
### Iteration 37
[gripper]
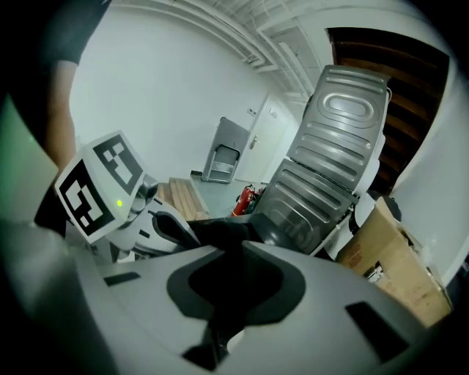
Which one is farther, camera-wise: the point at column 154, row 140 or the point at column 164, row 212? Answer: point at column 154, row 140
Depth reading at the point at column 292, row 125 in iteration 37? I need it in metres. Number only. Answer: 2.79
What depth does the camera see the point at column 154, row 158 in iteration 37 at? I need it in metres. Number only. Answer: 1.39

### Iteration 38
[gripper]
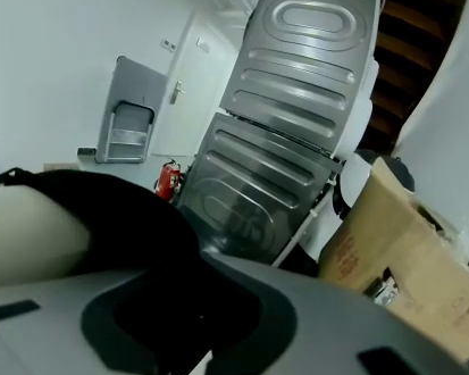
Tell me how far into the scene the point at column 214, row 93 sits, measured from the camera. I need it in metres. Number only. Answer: 2.71
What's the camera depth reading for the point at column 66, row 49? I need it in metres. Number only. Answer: 0.70
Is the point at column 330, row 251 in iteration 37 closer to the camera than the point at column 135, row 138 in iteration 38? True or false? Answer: True
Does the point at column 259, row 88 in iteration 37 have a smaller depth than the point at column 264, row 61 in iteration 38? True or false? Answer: False
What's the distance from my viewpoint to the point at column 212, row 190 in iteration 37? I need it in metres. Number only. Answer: 1.78
